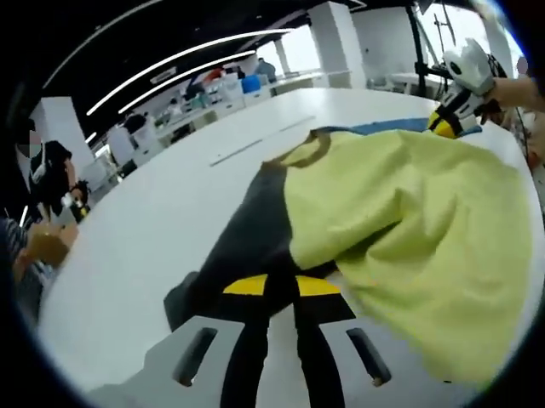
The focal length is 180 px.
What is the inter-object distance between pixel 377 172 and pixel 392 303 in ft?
0.427

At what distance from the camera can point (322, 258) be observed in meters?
0.120

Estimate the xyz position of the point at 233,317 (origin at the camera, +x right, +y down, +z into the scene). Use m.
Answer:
(-0.020, 0.051, 0.065)

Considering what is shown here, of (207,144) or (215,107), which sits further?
(215,107)

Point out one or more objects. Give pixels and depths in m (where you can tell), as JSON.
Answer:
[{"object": "shirt", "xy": [400, 229], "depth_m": 0.102}, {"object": "brown collar", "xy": [315, 149], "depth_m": 0.267}, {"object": "blue template", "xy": [383, 127]}, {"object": "white table", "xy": [153, 221], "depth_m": 0.257}]

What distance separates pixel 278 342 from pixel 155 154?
2268mm

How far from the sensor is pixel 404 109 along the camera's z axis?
14.11 inches

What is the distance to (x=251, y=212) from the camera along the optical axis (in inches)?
7.17

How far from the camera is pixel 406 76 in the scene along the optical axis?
1.277 metres

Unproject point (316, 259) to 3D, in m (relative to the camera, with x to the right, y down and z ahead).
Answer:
(0.026, 0.042, 0.121)

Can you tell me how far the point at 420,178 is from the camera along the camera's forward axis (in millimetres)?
159

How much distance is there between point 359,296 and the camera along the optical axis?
0.100 metres

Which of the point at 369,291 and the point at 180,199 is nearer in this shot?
the point at 369,291

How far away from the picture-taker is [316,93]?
714mm

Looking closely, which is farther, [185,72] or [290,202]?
[185,72]

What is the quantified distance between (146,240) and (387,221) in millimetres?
310

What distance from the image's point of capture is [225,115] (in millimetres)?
1983

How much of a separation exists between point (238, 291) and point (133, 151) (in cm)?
233.3
